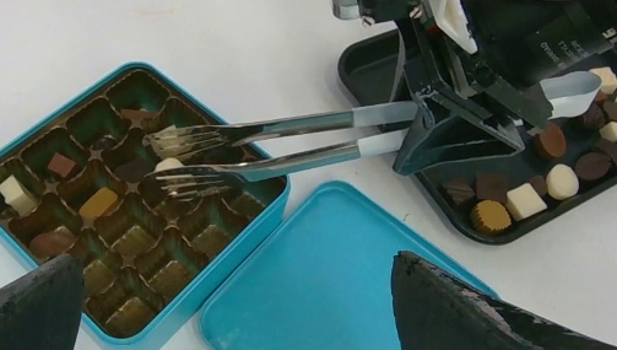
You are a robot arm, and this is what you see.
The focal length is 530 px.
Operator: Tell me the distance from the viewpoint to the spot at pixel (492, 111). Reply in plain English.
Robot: The spot at pixel (492, 111) is at a depth of 11 in.
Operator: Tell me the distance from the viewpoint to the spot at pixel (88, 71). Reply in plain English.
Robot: The spot at pixel (88, 71) is at a depth of 20 in.
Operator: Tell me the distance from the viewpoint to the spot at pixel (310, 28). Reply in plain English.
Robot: The spot at pixel (310, 28) is at a depth of 23 in.
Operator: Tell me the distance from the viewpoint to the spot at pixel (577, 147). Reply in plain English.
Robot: The spot at pixel (577, 147) is at a depth of 22 in.
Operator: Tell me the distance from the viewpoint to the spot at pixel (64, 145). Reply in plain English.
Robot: The spot at pixel (64, 145) is at a depth of 16 in.
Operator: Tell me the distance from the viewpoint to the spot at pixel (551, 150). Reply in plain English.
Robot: The spot at pixel (551, 150) is at a depth of 21 in.
